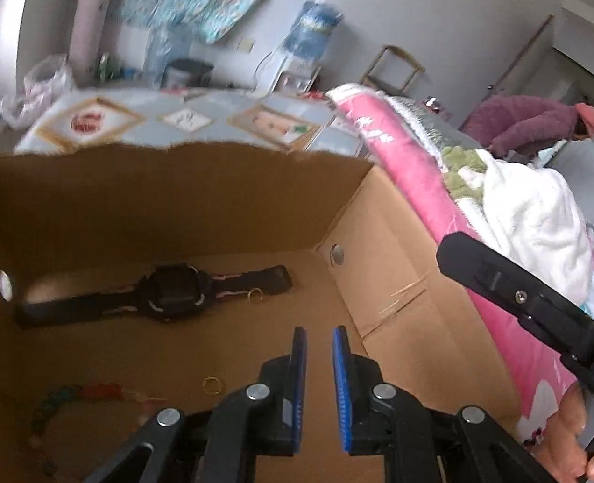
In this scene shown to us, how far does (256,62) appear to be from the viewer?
1.63 meters

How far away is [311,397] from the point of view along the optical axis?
0.20 meters

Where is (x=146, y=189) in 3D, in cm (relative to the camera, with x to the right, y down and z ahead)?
(-9.5, -3.4, 16.3)

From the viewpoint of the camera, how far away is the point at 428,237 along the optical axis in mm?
186

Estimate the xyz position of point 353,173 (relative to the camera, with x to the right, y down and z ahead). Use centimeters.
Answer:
(4.5, -5.6, 22.7)

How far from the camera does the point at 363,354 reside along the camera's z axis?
0.24 meters

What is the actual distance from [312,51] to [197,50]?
0.72 m

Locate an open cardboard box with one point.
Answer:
(175, 196)

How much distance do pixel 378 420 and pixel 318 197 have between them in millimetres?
189

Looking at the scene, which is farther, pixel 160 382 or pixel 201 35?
pixel 201 35

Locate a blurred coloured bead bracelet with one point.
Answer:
[76,397]

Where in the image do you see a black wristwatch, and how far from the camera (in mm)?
[170, 297], 188 mm

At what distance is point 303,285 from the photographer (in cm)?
26.0

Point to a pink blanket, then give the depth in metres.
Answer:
[408, 164], 0.526 metres

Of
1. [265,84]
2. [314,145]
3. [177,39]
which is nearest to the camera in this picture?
[314,145]

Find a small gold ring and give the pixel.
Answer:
(257,294)

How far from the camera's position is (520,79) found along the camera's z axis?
1665mm

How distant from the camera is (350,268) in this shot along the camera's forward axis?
25.7 centimetres

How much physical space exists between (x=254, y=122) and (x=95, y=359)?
15.96 inches

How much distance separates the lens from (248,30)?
4.714 ft

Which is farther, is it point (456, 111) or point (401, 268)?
point (456, 111)

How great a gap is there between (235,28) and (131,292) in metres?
1.86
